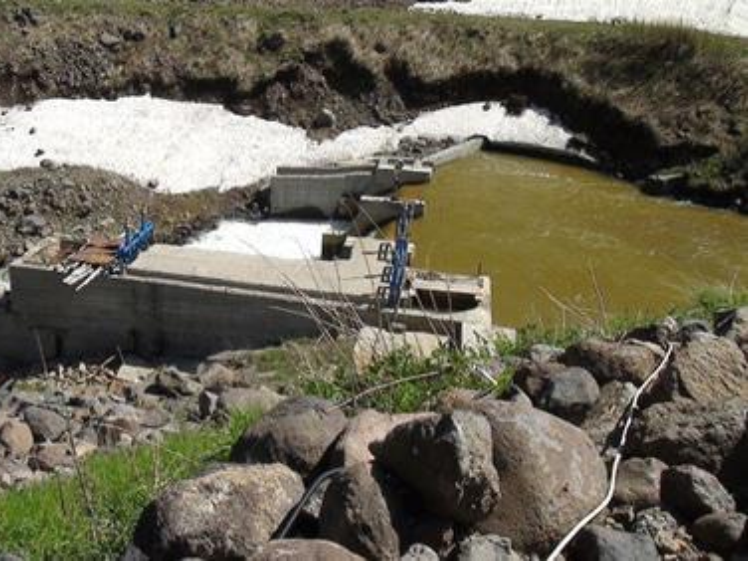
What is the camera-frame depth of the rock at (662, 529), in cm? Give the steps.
Edge pixels: (640, 510), (691, 552)
True size across the view ≈ 23.4 cm
Size in the image = √((691 − 640)² + (552 − 510)²) = 66 px
Focal length ≈ 1050 px
Depth = focal length × true size ÷ size in the image = 1050 × 23.4 ÷ 66 = 372.3 cm
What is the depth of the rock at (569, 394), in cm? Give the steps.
Edge pixels: (546, 380), (596, 402)
True size across the view ≈ 23.7 cm
Size in the image = √((596 − 546)² + (402 − 380)²) = 55 px
Depth = focal length × true size ÷ size in the image = 1050 × 23.7 ÷ 55 = 452.5 cm
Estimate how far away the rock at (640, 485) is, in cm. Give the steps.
Edge pixels: (615, 501), (667, 465)
True size across the view ≈ 23.8 cm
Size in the image = √((667 − 615)² + (501 − 465)²) = 63 px
Depth = focal length × true size ÷ size in the image = 1050 × 23.8 ÷ 63 = 396.7 cm
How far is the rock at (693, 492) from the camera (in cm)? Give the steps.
Edge pixels: (660, 496), (732, 496)
True size across the view ≈ 26.4 cm
Size in the image = 732 − 660 = 72 px
Depth = focal length × true size ÷ size in the image = 1050 × 26.4 ÷ 72 = 385.0 cm
